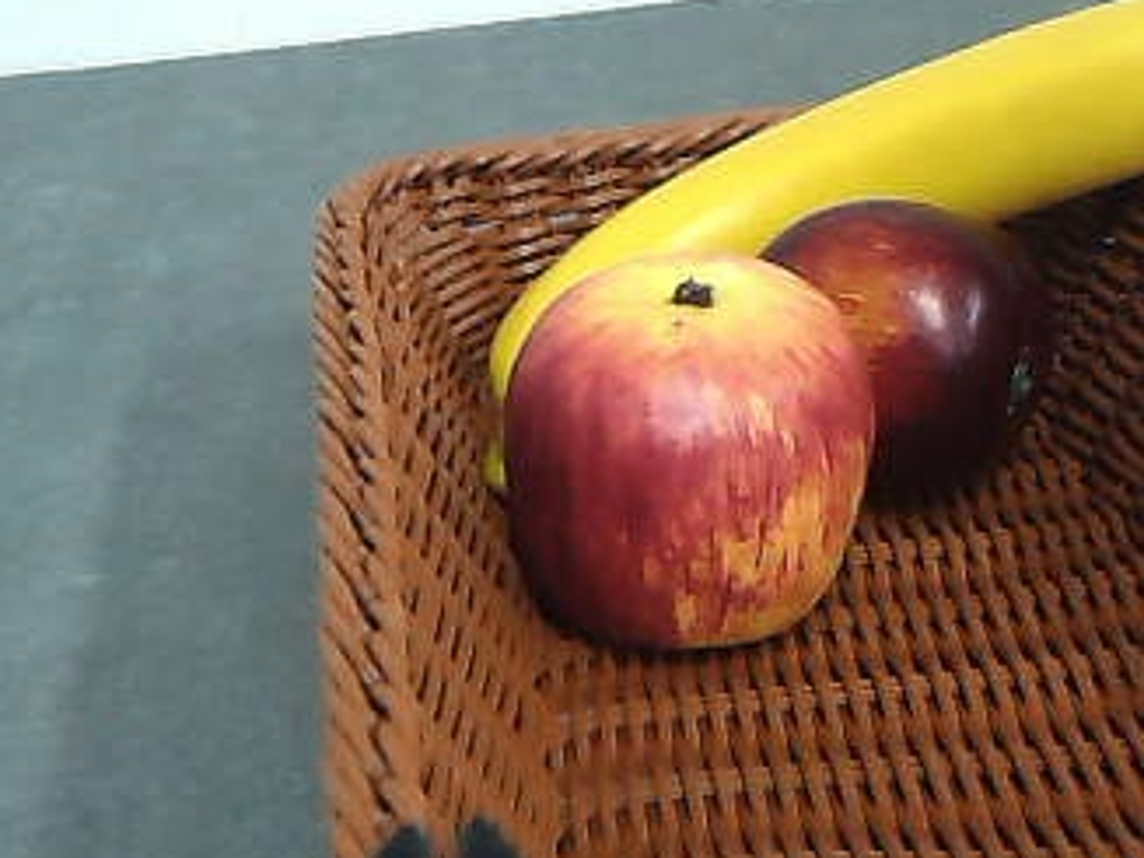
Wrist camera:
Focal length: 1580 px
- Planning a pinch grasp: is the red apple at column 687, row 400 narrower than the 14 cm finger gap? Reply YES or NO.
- YES
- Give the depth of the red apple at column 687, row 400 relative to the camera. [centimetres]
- about 27 cm
